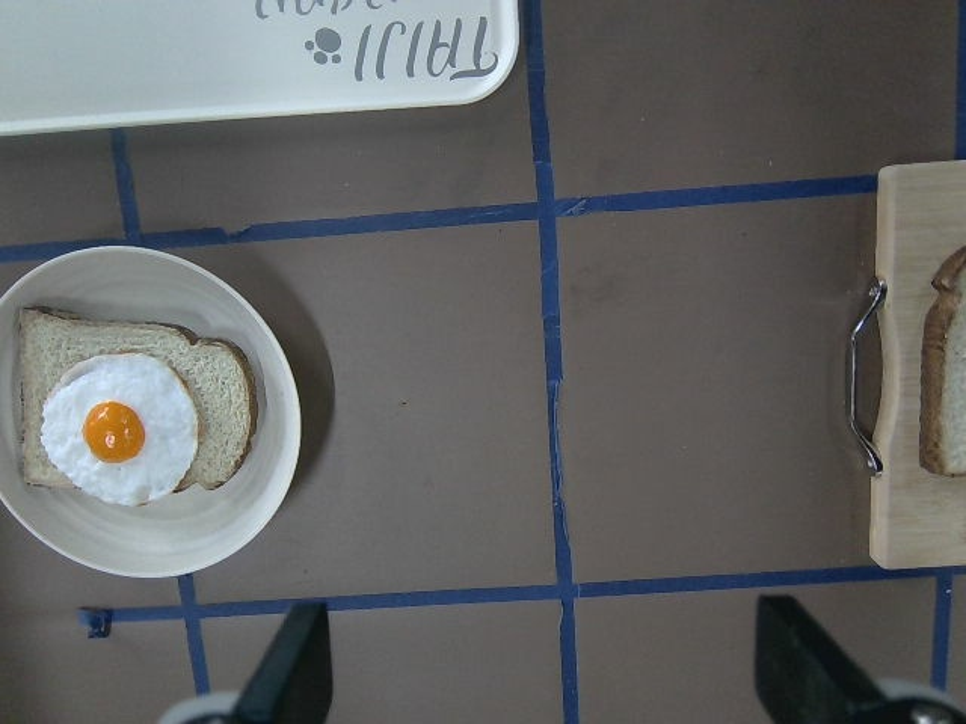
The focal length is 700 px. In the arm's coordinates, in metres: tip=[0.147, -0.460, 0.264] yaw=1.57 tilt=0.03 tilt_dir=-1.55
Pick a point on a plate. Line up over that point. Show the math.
Plate: at (178, 534)
Where the gripper would land: (520, 407)
Offset right in the picture ≈ -0.214 m
Offset up in the picture ≈ -0.076 m
Picture right, in the arm's axes = (cos(yaw), sin(yaw)) = (cos(1.57), sin(1.57)) = (0.001, 1.000)
Picture up, in the arm's axes = (-sin(yaw), cos(yaw)) = (-1.000, 0.001)
Move = offset right × picture right + offset up × picture up = -0.214 × (0.001, 1.000) + (-0.076) × (-1.000, 0.001) = (0.076, -0.214) m
New position = tip + move = (0.147, -0.460) + (0.076, -0.214) = (0.223, -0.674) m
Distance to move = √(0.076² + (-0.214)²) = 0.227 m
Already lined up (within 0.02 m)? 0.227 ≥ 0.02, so no
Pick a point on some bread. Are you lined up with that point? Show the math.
Bread: at (213, 368)
Where the gripper would land: (520, 407)
Offset right in the picture ≈ -0.179 m
Offset up in the picture ≈ 0.029 m
Picture right, in the arm's axes = (cos(yaw), sin(yaw)) = (cos(1.57), sin(1.57)) = (0.001, 1.000)
Picture up, in the arm's axes = (-sin(yaw), cos(yaw)) = (-1.000, 0.001)
Move = offset right × picture right + offset up × picture up = -0.179 × (0.001, 1.000) + 0.029 × (-1.000, 0.001) = (-0.029, -0.179) m
New position = tip + move = (0.147, -0.460) + (-0.029, -0.179) = (0.118, -0.639) m
Distance to move = √((-0.029)² + (-0.179)²) = 0.181 m
Lined up (within 0.02 m)? 0.181 ≥ 0.02, so no
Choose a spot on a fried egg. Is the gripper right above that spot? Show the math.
Fried egg: at (118, 429)
Where the gripper would land: (520, 407)
Offset right in the picture ≈ -0.232 m
Offset up in the picture ≈ -0.004 m
Picture right, in the arm's axes = (cos(yaw), sin(yaw)) = (cos(1.57), sin(1.57)) = (0.001, 1.000)
Picture up, in the arm's axes = (-sin(yaw), cos(yaw)) = (-1.000, 0.001)
Move = offset right × picture right + offset up × picture up = -0.232 × (0.001, 1.000) + (-0.004) × (-1.000, 0.001) = (0.004, -0.232) m
New position = tip + move = (0.147, -0.460) + (0.004, -0.232) = (0.151, -0.692) m
Distance to move = √(0.004² + (-0.232)²) = 0.232 m
Lined up (within 0.02 m)? 0.232 ≥ 0.02, so no
